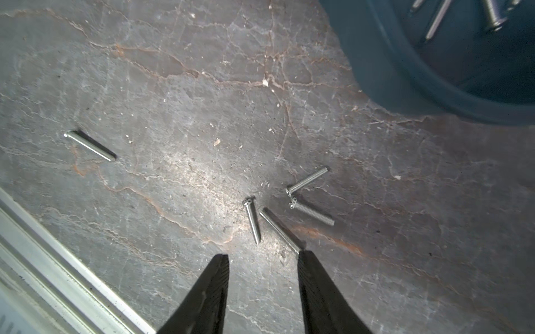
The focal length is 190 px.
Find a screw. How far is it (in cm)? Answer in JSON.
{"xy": [305, 209], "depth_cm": 13.4}
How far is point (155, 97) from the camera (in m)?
0.150
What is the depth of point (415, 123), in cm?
12.6
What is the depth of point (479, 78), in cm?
11.5
